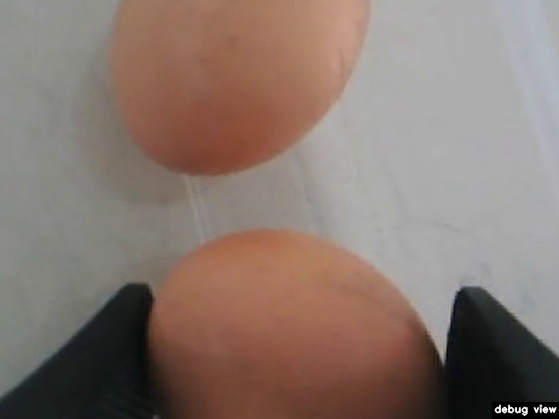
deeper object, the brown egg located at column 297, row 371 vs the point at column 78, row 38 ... the point at column 78, row 38
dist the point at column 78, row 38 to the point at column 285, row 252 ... 0.064m
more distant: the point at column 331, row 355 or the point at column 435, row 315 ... the point at column 435, row 315
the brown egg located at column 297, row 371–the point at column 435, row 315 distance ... 0.072m
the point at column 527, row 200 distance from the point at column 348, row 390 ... 0.101m
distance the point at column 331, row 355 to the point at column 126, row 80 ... 0.054m
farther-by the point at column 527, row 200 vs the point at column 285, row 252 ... 0.071m
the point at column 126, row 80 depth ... 0.111m
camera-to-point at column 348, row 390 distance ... 0.095m
